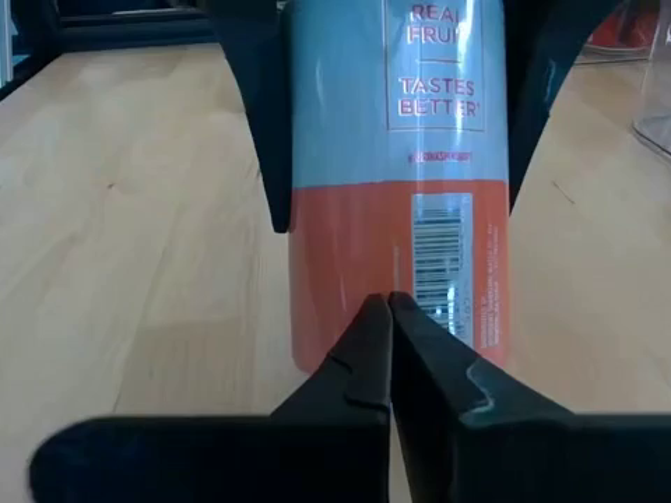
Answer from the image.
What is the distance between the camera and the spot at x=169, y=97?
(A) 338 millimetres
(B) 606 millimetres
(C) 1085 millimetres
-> A
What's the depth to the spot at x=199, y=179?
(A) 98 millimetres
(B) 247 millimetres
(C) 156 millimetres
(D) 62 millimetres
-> B
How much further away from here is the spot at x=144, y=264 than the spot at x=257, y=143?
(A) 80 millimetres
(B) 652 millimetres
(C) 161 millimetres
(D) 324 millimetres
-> A
